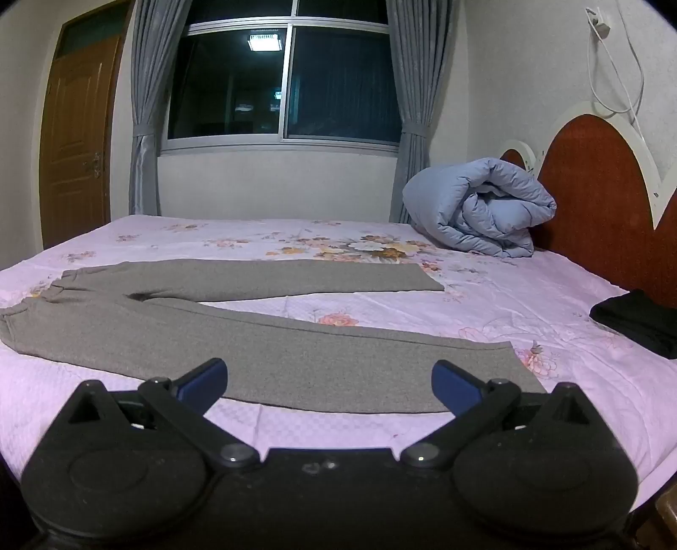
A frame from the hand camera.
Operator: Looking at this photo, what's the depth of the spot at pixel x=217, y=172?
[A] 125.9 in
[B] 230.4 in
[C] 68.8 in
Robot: [C]
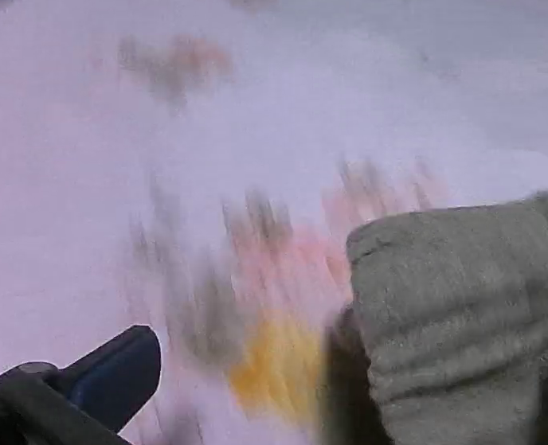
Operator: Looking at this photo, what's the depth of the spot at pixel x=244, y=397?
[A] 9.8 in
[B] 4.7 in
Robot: [A]
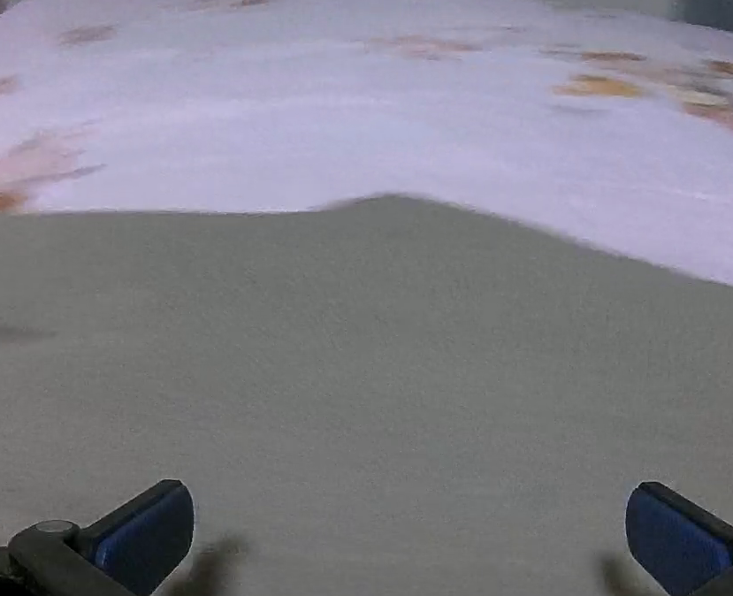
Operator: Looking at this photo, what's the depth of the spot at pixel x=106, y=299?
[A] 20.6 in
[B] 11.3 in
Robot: [B]
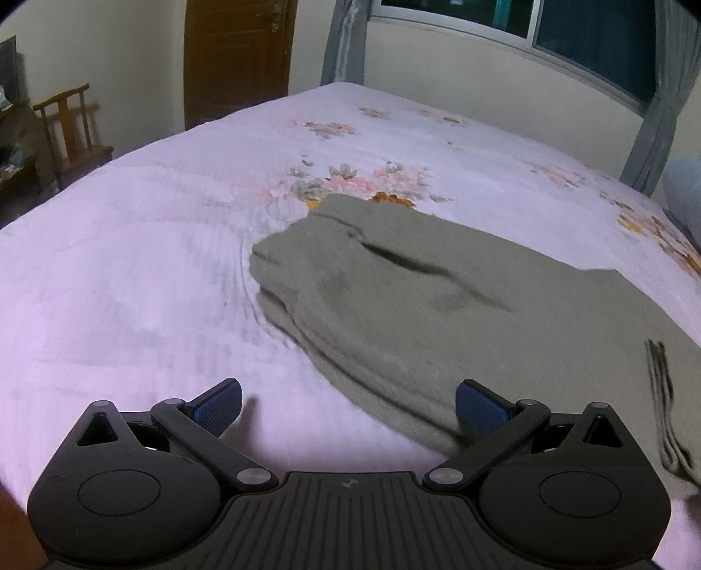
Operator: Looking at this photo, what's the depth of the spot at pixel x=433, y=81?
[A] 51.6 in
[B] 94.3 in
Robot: [A]
